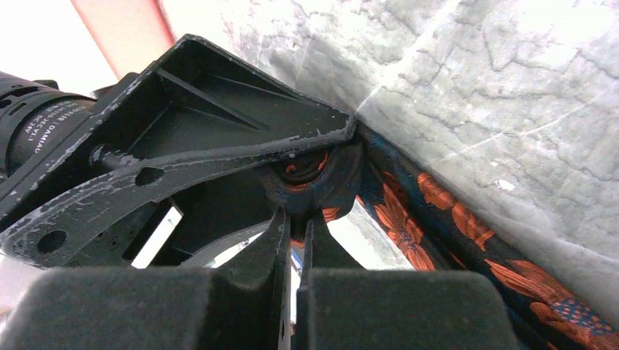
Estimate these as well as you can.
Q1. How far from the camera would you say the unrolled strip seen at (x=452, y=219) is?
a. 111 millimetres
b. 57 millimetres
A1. a

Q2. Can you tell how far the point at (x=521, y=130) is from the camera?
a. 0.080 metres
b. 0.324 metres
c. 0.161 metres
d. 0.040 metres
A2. a

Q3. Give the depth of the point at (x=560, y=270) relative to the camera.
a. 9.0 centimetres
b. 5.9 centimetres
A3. a

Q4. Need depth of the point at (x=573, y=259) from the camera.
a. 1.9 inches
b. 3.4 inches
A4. b

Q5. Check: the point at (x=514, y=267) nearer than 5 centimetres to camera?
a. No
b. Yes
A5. a

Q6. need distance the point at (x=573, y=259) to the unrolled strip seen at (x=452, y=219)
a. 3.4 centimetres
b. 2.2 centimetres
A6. a

